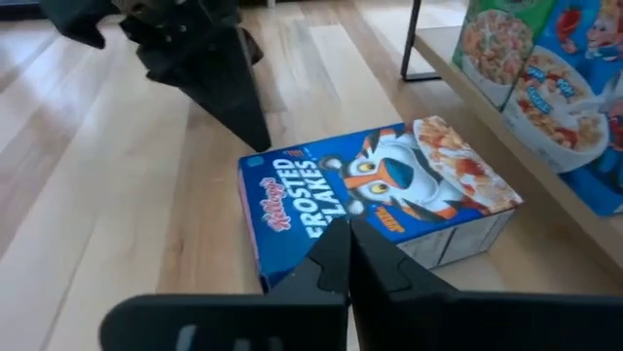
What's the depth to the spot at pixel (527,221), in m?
0.187 metres.
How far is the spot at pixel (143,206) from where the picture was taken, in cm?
19.6 centimetres.
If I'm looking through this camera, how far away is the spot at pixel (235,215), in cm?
19.2 centimetres.
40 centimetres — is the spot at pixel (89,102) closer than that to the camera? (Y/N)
Y.
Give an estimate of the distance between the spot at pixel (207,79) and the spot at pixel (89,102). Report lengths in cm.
15.6 centimetres.
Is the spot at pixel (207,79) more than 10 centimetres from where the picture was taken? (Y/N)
Y.
